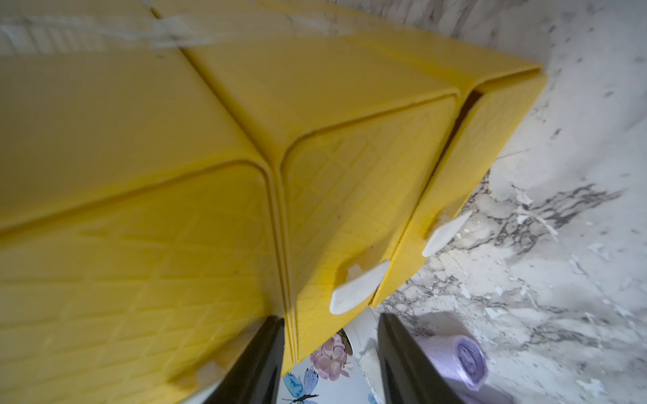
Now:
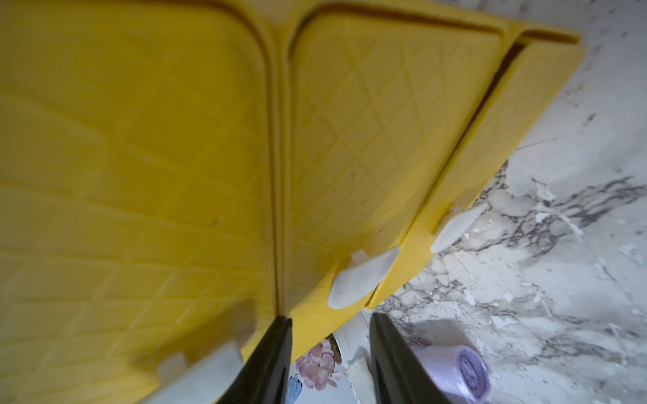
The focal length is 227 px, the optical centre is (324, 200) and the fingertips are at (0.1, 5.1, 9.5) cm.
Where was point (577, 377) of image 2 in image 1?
[561, 361]
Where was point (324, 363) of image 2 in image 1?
[336, 355]
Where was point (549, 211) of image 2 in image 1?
[528, 214]
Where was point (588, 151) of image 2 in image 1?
[557, 161]
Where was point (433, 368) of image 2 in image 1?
[435, 356]
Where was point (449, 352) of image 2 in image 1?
[449, 342]
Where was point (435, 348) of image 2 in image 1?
[437, 338]
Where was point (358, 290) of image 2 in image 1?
[356, 297]
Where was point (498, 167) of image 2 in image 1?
[481, 175]
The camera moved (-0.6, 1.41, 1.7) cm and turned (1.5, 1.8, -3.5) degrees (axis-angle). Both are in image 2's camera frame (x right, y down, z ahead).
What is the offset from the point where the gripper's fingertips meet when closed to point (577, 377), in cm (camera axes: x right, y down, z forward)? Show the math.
In image 1: (561, 361)
Lens distortion: small
Corrected for the turn = (561, 361) rotated by (-1.5, -1.8, 3.5) degrees = (541, 379)
Parallax in x = 541 - 577 = -36 px
Pixels from centre = 541 - 324 = 217 px
Depth = (focal length * move right - pixels from centre * move ahead) / parallax = (227 * (-0.6) - 217 * 1.7) / (-36) = (-136.2 - 368.9) / (-36) = -505.1 / (-36) = 14.0 cm
Right of the camera ~ 15.6 cm
Down from the camera ~ 10.3 cm
From the fingertips = (right, down, depth) - fingertips = (15.6, 10.3, 14.0) - (0.1, 5.1, 9.5) = (15.5, 5.2, 4.5) cm
Would the fingertips close on that exact spot? no
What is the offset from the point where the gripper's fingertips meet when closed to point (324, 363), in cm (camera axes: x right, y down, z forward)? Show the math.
In image 1: (336, 355)
Lens distortion: small
Corrected for the turn = (336, 355) rotated by (-1.5, -1.8, 3.5) degrees = (319, 364)
Parallax in x = 319 - 324 = -5 px, too small to triangulate
Estimated depth ~ 30.3 cm
Right of the camera ~ -0.1 cm
Down from the camera ~ 20.3 cm
From the fingertips = (right, down, depth) - fingertips = (-0.1, 20.3, 30.3) - (0.1, 5.1, 9.5) = (-0.2, 15.2, 20.8) cm
Would the fingertips close on that exact spot? no
